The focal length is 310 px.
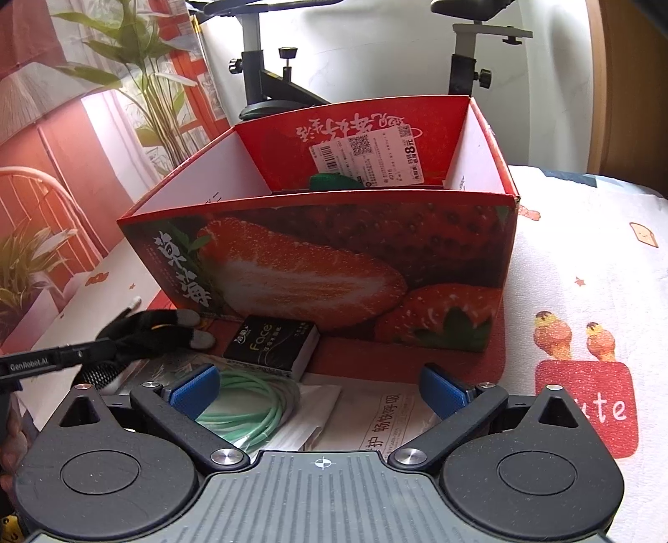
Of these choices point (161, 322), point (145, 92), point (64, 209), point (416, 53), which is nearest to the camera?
point (161, 322)

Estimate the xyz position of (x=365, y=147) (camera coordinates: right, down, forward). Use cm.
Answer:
(5.2, -16.6, 33.1)

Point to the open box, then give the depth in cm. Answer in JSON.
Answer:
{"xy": [334, 267], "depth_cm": 18.5}

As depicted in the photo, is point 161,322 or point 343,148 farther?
point 343,148

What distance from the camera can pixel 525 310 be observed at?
0.211 m

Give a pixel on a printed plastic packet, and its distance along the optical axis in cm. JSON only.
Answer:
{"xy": [375, 422], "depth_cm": 18.8}

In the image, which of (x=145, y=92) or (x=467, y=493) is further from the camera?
(x=145, y=92)

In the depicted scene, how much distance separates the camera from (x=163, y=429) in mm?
70

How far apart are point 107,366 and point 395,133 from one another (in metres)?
0.371

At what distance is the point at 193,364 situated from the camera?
257mm

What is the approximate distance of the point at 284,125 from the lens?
13.55 inches

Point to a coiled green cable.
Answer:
[250, 407]

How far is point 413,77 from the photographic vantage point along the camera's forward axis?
0.815m

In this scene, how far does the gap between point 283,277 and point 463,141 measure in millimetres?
219

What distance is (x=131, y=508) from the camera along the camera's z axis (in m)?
0.039

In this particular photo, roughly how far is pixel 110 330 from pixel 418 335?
26.4cm

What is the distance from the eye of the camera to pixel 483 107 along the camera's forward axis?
0.806 meters

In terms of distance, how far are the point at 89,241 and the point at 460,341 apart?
1.973 feet

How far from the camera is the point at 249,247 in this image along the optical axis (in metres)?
0.195

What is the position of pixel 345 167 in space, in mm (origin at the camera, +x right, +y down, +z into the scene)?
(29, -150, 358)
